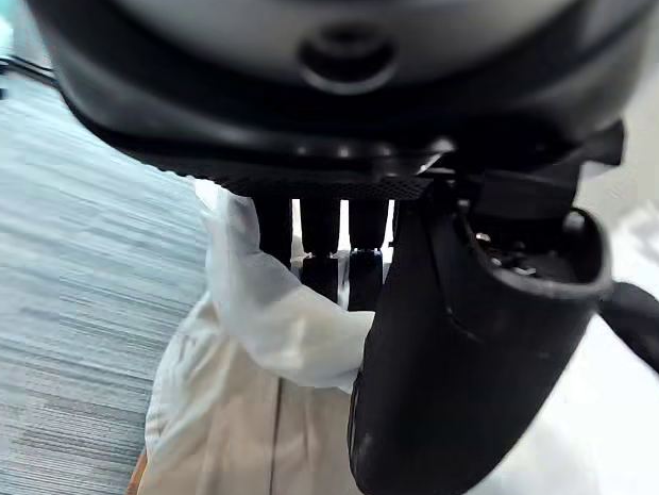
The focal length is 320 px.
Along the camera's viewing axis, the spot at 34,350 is 65.5 cm out.
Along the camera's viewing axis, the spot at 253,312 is 10.2 cm out.
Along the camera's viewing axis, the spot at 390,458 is 5.8 cm out.
